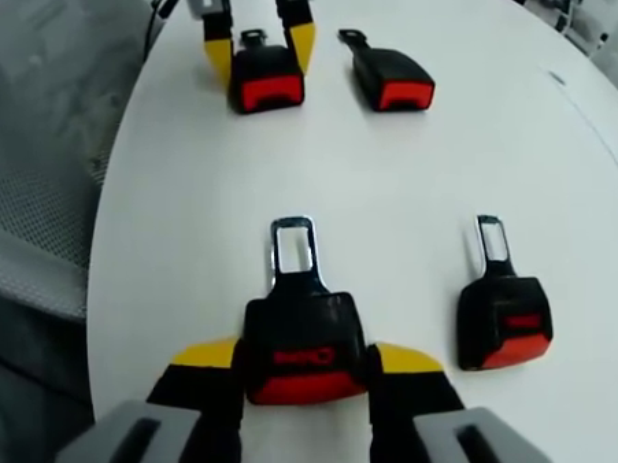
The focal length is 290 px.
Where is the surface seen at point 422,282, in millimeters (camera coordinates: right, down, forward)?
(61, 28, 145)

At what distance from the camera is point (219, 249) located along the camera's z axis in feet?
0.491

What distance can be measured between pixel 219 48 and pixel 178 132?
0.234 feet

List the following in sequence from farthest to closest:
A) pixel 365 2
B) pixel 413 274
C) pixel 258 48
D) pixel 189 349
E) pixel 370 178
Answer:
pixel 365 2 → pixel 258 48 → pixel 370 178 → pixel 413 274 → pixel 189 349

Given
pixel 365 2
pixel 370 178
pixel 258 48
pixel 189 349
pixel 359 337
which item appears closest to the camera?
pixel 189 349

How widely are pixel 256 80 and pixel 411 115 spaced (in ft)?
0.397

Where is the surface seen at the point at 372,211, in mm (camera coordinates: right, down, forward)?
(36, -11, 164)

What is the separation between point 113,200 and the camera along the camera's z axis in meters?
0.162

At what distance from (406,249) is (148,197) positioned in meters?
0.158

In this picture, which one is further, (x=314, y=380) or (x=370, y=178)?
(x=370, y=178)

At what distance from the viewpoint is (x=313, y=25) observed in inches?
7.04

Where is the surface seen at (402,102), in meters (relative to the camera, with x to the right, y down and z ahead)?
(0.071, -0.096, 0.194)

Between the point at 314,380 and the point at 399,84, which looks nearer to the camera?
the point at 314,380

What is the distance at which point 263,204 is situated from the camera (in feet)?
0.536

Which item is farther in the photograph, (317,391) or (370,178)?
(370,178)

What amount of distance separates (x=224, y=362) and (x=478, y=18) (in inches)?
26.02

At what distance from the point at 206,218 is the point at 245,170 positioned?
40 millimetres

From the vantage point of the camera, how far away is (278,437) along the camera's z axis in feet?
0.354

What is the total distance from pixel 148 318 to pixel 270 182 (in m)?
0.105

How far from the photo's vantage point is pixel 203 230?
0.155 metres

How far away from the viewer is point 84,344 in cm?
13.4

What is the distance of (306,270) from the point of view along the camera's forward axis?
0.137 m

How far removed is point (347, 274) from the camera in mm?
146
